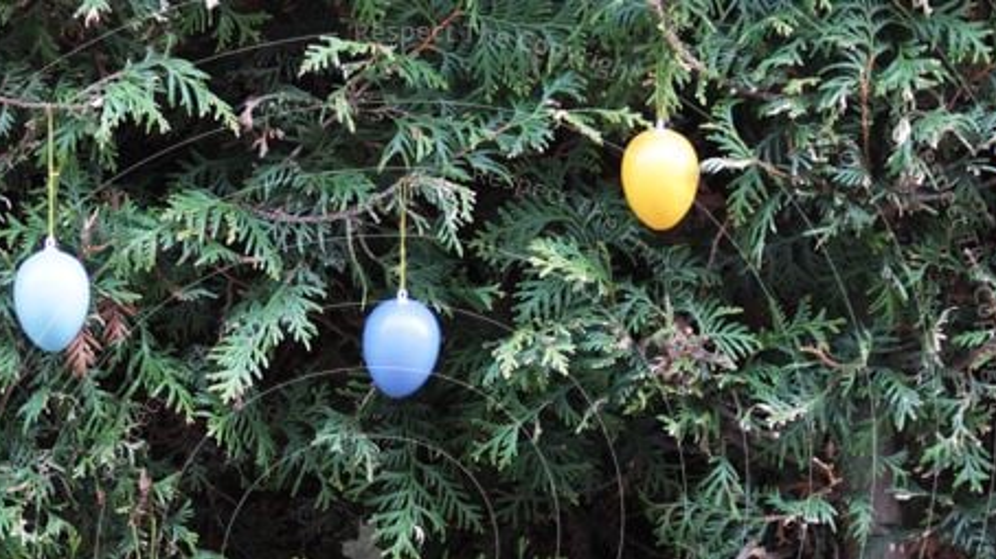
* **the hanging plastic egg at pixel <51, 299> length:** 0.2 feet.
